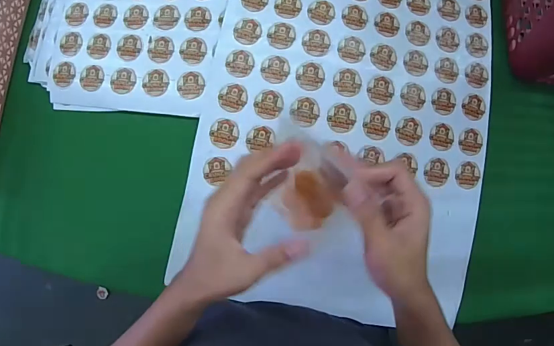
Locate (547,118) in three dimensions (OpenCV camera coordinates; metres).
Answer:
(0.326, -0.045, 0.417)

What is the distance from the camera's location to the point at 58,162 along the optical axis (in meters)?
0.428

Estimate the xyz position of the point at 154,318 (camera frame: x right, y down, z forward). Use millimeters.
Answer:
(-93, 119, 303)

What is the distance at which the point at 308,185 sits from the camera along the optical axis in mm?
338

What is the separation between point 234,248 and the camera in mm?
279

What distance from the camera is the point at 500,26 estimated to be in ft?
1.418

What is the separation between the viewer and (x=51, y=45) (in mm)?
428

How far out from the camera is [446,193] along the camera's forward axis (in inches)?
16.94

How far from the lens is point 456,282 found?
42.4cm

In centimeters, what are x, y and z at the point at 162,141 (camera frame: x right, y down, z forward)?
(-12.2, -3.1, 43.1)

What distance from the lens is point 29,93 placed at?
0.428 m

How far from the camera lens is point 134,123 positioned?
431mm
